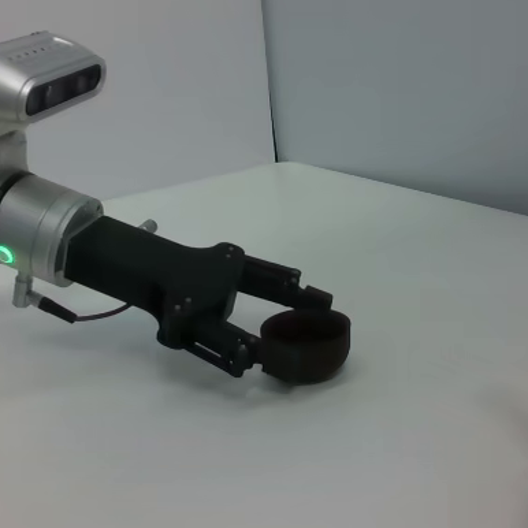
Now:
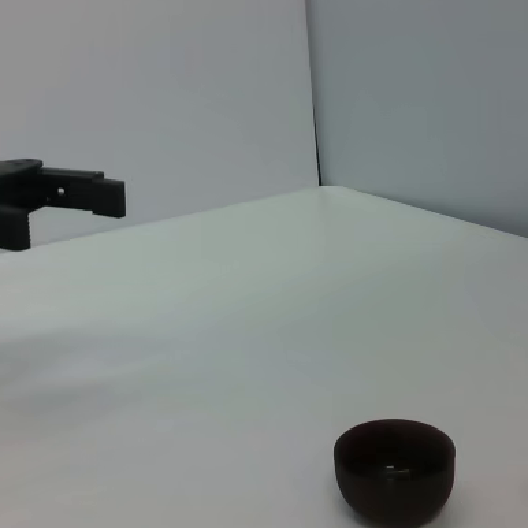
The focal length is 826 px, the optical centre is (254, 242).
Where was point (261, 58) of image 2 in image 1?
[218, 39]
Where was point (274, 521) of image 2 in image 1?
[259, 434]
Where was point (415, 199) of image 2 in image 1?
[365, 170]
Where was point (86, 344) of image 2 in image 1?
[69, 302]
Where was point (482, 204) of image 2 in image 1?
[427, 173]
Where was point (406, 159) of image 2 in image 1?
[357, 133]
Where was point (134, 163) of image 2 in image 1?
[99, 140]
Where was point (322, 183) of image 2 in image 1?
[278, 159]
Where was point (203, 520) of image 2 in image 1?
[196, 436]
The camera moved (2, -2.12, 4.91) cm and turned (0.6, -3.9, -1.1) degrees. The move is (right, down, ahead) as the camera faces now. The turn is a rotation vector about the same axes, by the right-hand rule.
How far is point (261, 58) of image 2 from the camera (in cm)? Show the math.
Same point in image 1: (218, 39)
Lens distortion: small
Corrected for the turn = (218, 39) rotated by (-0.6, 3.9, 1.1) degrees = (278, 48)
Shift in x = 278 − 261 = 17 px
Pixels from centre = 278 − 254 = 24 px
Depth = (focal length × move right − pixels from centre × move ahead) / shift = (826 × 2 − 24 × 4.91) / 17 = (1652 − 117.84) / 17 = 1534.16 / 17 = 90.2 cm
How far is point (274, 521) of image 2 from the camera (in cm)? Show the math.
Same point in image 1: (259, 434)
Lens distortion: small
Corrected for the turn = (259, 434) rotated by (-0.6, 3.9, 1.1) degrees = (312, 444)
Shift in y = 444 − 521 = -77 px
Pixels from centre = 444 − 242 = 202 px
Depth = (focal length × move down − pixels from centre × move ahead) / shift = (826 × (-2.12) − 202 × 4.91) / (-77) = (-1751.12 − 991.82) / (-77) = -2742.94 / (-77) = 35.6 cm
